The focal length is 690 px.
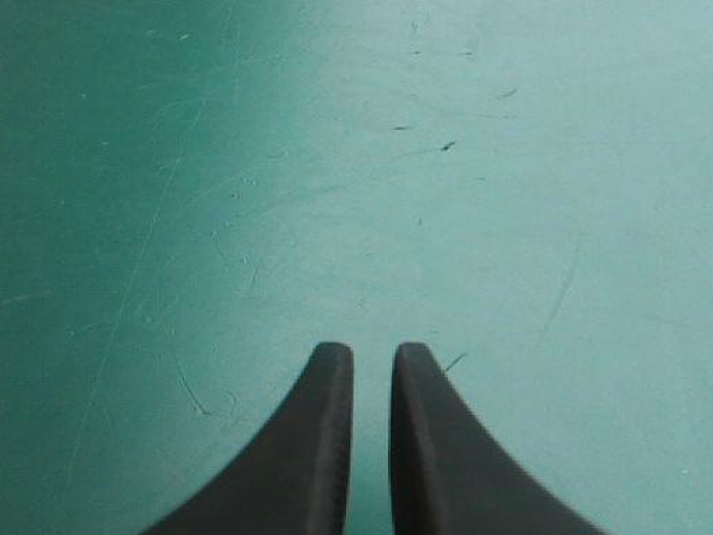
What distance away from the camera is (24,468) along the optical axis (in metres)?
0.214

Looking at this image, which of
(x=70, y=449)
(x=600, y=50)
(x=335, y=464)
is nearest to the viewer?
(x=335, y=464)

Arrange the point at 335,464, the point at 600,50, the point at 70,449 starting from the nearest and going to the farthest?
the point at 335,464
the point at 70,449
the point at 600,50

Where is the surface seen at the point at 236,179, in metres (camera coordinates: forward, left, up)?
(0.243, 0.043, 0.031)

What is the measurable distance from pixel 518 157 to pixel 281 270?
0.094m

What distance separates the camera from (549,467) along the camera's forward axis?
21.5 cm

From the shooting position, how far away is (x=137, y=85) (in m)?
0.254

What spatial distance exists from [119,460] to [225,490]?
0.154m

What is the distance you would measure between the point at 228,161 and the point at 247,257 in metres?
0.037

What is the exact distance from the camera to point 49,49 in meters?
0.258

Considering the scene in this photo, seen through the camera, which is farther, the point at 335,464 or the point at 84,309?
the point at 84,309

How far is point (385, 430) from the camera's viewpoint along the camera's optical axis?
21.8 cm

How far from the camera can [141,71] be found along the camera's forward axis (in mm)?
255

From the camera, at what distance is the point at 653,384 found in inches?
8.77

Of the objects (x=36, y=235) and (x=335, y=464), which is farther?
(x=36, y=235)

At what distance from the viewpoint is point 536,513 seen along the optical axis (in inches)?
2.89

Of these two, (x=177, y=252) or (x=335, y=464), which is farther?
(x=177, y=252)

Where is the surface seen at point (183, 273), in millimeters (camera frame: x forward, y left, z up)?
(232, 58, -2)

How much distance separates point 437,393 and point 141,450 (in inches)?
5.64

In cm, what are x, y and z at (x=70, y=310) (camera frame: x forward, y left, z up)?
(22.8, 9.3, -1.4)

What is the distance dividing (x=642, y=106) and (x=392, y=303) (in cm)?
12.1

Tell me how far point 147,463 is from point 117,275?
0.060m

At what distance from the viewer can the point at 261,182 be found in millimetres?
243
